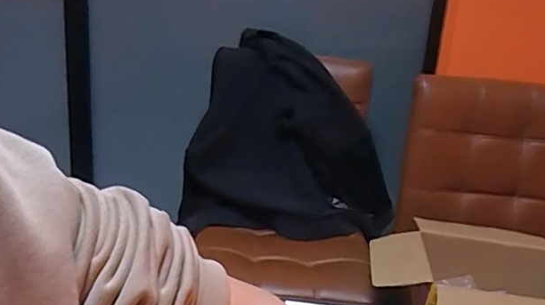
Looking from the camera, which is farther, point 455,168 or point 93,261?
point 455,168

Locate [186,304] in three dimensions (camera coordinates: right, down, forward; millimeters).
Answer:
(-50, 88, 310)

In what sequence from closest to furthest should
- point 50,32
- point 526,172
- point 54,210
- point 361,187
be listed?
point 54,210, point 526,172, point 361,187, point 50,32

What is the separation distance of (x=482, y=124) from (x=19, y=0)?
1.394 m

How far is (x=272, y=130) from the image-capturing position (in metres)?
1.390

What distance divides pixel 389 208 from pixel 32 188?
1.333 meters

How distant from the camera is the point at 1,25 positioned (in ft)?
5.395

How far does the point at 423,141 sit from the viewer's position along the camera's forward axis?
4.069 ft

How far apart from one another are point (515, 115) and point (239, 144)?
0.686 meters

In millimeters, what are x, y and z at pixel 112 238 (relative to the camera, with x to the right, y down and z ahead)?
(-86, 47, 289)

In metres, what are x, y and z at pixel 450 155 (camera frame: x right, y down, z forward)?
(0.414, 0.006, 1.234)

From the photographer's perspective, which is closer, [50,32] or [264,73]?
[264,73]

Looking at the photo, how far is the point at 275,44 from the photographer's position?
1399 mm

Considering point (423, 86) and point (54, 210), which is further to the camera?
point (423, 86)

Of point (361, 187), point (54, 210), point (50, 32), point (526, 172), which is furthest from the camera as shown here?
point (50, 32)

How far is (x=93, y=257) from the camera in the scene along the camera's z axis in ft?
0.902

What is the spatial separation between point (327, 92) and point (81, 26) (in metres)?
0.888

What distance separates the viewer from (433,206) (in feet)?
4.103

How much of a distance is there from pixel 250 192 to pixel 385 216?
38.1 cm

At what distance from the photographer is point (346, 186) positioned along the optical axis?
1.354m

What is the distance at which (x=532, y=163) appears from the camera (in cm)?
122.9

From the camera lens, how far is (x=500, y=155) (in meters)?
1.244

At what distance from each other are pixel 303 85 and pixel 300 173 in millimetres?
229
